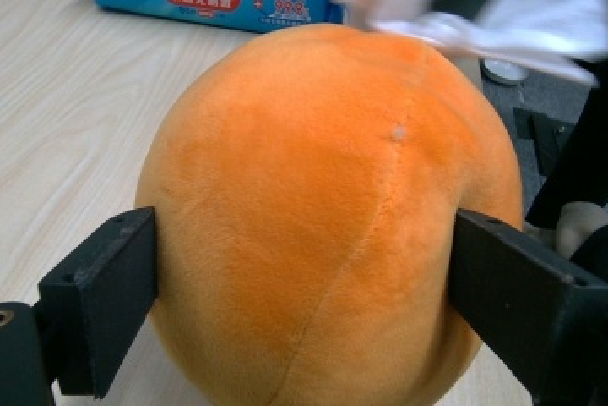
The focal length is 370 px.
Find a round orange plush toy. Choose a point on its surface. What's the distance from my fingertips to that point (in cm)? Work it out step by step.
Where the fingertips would meet: pixel (298, 227), depth ≈ 11.4 cm
Round orange plush toy: pixel (330, 142), depth ≈ 7.5 cm
Forward = object depth - fingertip depth = 7.5 - 11.4 = -3.9 cm
Right of the fingertips ≈ 0.3 cm
Down from the fingertips ≈ -2.0 cm
Straight-line distance = sqrt(forward^2 + right^2 + down^2) = sqrt((-3.9)^2 + 0.3^2 + (-2.0)^2) = 4.4 cm
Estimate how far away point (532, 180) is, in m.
1.125
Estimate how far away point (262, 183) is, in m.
0.075
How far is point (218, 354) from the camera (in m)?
0.075
